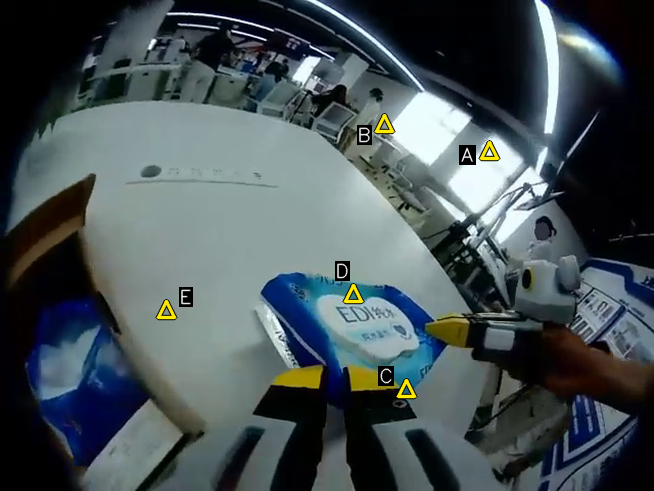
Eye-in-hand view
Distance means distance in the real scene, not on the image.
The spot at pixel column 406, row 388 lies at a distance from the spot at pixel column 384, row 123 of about 4.984 meters.
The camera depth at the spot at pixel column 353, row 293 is 0.173 meters.
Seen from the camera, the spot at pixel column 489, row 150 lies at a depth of 2.755 meters.
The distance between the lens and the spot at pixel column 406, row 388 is 0.131 meters.
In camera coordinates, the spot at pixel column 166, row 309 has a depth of 0.153 meters.
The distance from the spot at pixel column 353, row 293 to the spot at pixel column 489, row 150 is 4.338 meters.
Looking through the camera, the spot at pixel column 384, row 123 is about 3.841 meters away.
